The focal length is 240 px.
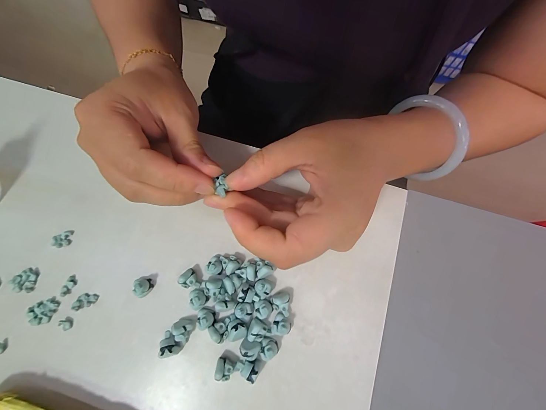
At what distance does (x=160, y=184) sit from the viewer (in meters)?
0.120

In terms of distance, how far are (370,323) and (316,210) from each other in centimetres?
9.5

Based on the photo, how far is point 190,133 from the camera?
141mm

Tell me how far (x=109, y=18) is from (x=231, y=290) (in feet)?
0.843

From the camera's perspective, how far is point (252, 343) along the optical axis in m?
0.145

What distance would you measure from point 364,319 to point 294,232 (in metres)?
0.093

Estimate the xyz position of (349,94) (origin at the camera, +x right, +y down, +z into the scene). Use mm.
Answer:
(87, -126, 274)

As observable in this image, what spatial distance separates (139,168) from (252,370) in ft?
0.417

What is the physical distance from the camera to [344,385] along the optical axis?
14.4cm

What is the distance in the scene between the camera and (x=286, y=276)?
16.4 centimetres

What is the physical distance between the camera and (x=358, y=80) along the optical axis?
0.877ft

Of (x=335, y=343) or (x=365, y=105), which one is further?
(x=365, y=105)

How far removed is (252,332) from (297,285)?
4.0cm

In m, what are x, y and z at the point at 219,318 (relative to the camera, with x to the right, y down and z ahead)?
(-0.035, 0.074, 0.158)

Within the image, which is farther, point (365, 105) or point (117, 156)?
point (365, 105)

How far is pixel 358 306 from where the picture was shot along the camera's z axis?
0.517 feet

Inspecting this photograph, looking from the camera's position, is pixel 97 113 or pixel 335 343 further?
pixel 335 343

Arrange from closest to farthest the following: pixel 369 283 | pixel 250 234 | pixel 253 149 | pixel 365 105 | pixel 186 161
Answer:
pixel 250 234 < pixel 186 161 < pixel 369 283 < pixel 253 149 < pixel 365 105

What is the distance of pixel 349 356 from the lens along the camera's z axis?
5.84 inches

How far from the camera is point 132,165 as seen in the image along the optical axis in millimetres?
113

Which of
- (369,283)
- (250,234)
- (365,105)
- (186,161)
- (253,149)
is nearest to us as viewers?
(250,234)

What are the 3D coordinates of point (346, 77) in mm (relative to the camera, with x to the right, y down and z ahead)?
(83, -143, 270)

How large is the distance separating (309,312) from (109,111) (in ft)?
0.526
